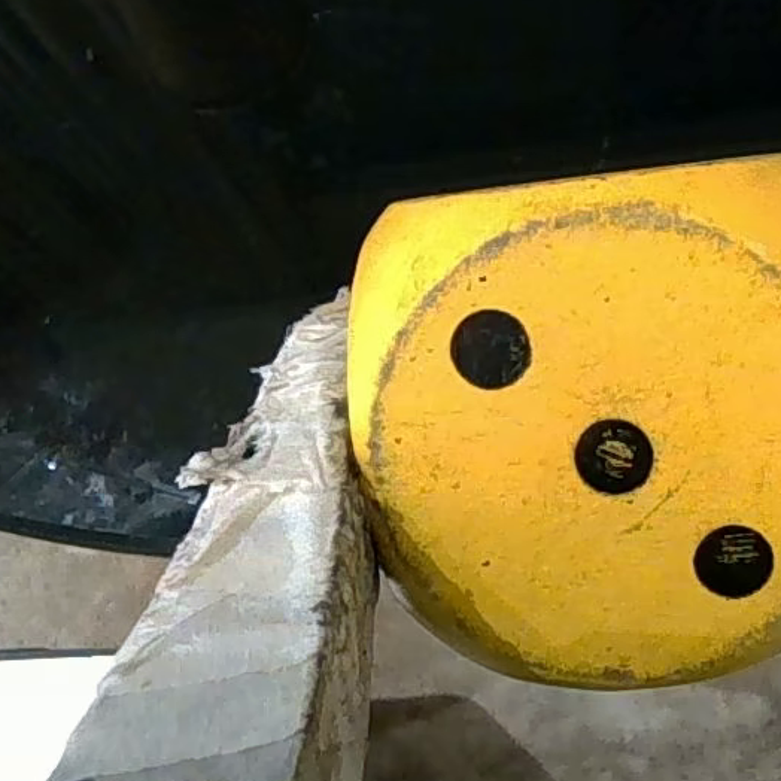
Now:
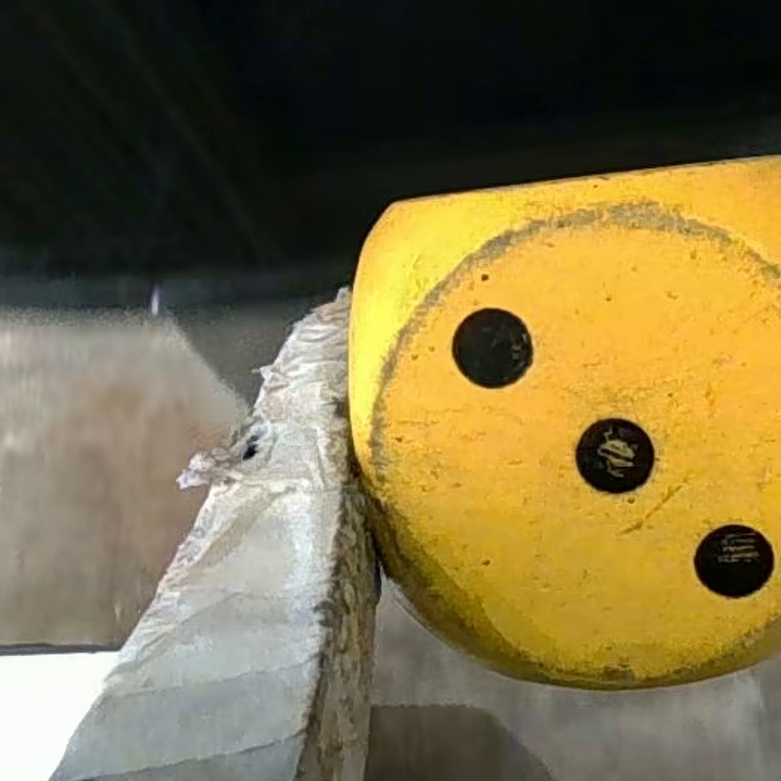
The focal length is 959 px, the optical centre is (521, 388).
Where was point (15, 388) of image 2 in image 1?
hidden
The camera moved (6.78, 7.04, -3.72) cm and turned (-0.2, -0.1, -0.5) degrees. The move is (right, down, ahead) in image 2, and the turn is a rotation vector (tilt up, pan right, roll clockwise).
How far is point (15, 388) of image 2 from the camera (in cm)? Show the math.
Match in image 1: hidden, so can't triangulate
Estimated depth ≈ 77.8 cm
